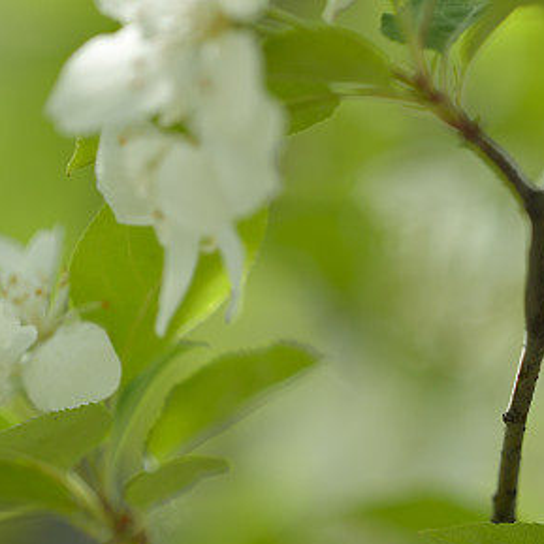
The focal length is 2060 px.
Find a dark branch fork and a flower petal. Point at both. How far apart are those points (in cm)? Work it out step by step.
Dark branch fork: pixel (505, 471), depth ≈ 36.9 cm
Flower petal: pixel (110, 83), depth ≈ 34.2 cm
Offset in the image plane ≈ 9.4 cm
Depth offset = 36.9 - 34.2 = 2.7 cm
Total distance = sqrt(offset in the image plane^2 + depth offset^2) = sqrt(9.4^2 + 2.7^2) = 9.8 cm
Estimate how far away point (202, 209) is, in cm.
34.9
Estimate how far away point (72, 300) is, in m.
0.413
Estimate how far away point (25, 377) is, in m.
0.395
